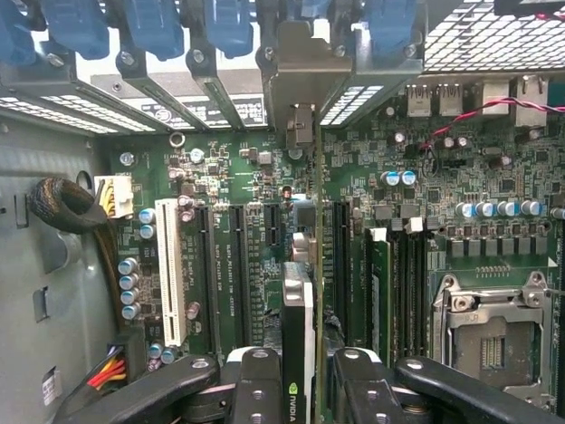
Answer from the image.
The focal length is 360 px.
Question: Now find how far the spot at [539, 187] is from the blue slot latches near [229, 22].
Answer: around 21.5 cm

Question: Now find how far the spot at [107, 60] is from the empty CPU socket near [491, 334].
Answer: around 24.8 cm

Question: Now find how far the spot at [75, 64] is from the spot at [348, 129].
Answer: around 14.8 cm

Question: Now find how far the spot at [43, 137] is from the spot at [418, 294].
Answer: around 21.9 cm

